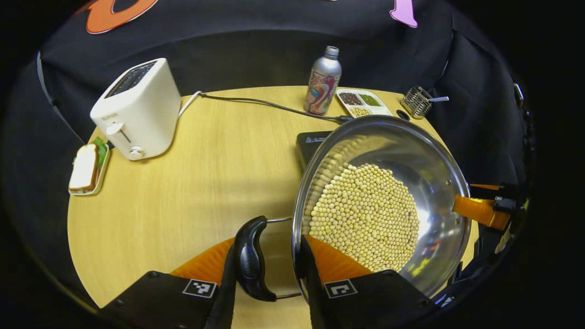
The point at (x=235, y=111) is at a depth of 0.39 m.
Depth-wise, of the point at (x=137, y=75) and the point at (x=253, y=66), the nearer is the point at (x=137, y=75).
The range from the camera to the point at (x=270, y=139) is 0.35 m.
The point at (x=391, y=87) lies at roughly 0.67 m from the camera.
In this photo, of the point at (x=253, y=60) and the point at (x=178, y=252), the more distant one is the point at (x=253, y=60).
